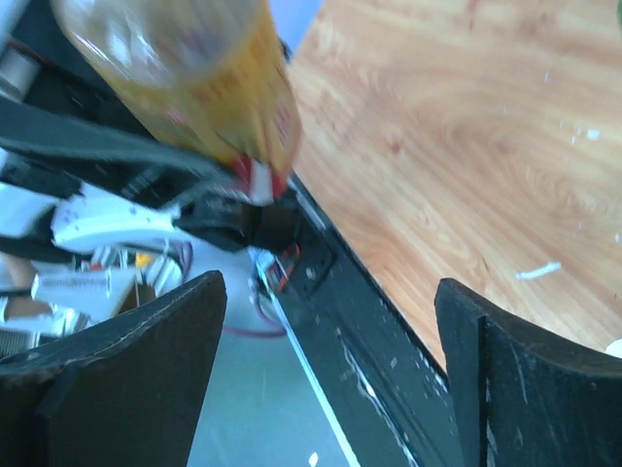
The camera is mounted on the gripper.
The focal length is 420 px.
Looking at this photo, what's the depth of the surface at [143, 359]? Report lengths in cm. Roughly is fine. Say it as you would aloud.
Nine centimetres
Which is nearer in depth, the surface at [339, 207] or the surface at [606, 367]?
The surface at [606, 367]
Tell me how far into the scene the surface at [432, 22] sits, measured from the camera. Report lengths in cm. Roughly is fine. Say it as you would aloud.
Forty-five centimetres
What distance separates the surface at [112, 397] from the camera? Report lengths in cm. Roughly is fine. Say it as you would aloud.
Eight centimetres
